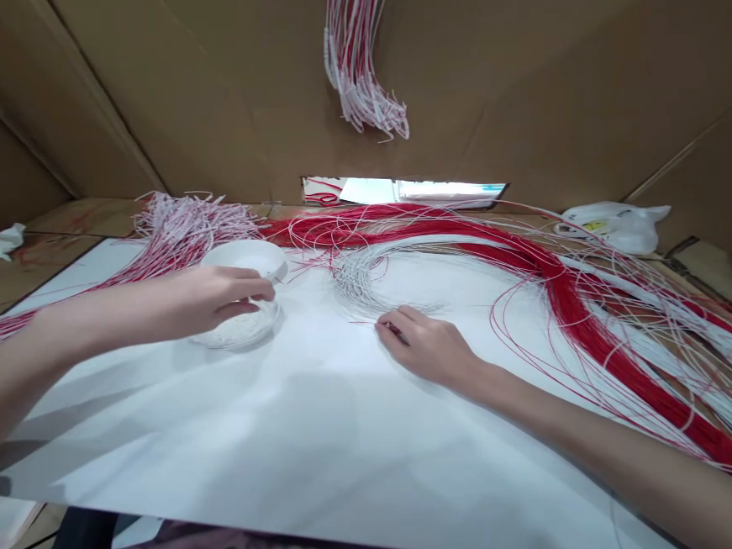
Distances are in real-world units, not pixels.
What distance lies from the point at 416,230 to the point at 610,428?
41.2 centimetres

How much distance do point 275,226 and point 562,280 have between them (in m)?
0.480

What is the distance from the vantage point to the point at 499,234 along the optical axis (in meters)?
0.516

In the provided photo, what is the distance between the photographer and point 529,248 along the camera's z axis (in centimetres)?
48.2

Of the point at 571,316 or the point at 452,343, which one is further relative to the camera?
the point at 571,316

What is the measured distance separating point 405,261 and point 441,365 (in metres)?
0.237

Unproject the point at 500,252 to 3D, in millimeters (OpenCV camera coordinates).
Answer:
(229, -49, 493)

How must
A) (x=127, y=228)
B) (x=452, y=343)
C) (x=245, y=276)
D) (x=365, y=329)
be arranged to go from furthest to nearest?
(x=127, y=228)
(x=365, y=329)
(x=452, y=343)
(x=245, y=276)

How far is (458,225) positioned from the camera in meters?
0.540

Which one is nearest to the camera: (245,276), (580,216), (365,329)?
(245,276)

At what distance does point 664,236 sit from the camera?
55.0 cm

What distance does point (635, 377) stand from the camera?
1.103 ft

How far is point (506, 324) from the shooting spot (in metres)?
0.373

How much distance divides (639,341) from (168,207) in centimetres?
70.3

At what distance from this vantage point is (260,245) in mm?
391

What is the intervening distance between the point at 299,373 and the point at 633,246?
2.001 ft

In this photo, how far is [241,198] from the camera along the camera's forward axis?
559 millimetres

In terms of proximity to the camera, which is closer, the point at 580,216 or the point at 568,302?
the point at 568,302

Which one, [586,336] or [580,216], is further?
[580,216]

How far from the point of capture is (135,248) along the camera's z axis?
1.374 feet

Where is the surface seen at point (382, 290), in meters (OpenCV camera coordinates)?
(0.022, 0.033, 0.397)

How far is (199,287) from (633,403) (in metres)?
0.452

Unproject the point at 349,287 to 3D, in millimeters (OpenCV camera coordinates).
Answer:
(-26, 26, 394)
